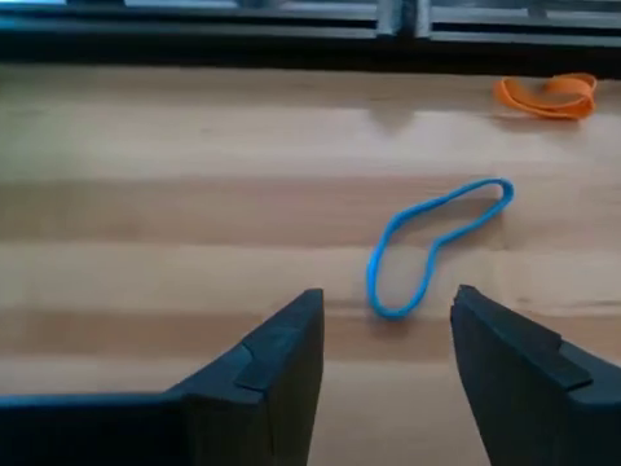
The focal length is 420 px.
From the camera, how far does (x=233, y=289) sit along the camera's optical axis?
16.2cm

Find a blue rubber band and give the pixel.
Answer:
[430, 246]

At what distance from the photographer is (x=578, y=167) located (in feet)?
0.582

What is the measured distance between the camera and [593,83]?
185 mm

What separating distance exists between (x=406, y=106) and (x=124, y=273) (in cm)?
14.3

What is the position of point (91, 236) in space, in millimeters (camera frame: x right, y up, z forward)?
(-87, -1, 176)

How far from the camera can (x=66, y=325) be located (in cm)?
16.0

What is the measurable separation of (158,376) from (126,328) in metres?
0.022

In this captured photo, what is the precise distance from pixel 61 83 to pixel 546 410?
0.241 m

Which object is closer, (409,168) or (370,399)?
(370,399)

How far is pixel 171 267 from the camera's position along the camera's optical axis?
168 millimetres

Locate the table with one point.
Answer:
(164,194)

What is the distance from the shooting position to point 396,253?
0.165 meters

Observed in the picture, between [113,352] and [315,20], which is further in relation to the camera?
[315,20]

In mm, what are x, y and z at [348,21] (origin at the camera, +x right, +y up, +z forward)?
(19, 102, 200)

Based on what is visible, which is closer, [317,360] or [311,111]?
[317,360]

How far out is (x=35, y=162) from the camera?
0.194 meters

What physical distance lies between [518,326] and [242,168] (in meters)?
0.138

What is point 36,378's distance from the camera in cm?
15.2
